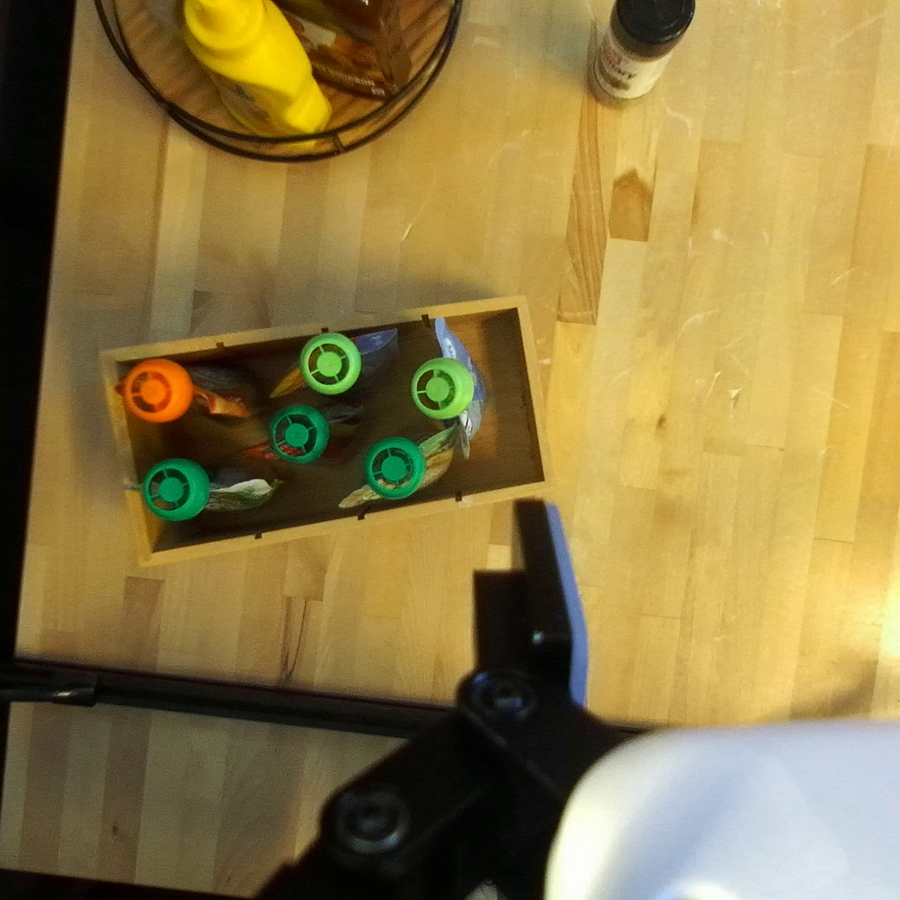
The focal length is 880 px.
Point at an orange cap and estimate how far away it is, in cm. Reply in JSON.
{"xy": [158, 388], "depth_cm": 44.8}
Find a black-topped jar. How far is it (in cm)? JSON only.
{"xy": [637, 51], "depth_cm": 51.0}
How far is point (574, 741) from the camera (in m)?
0.097
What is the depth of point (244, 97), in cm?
50.7
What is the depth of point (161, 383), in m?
0.448
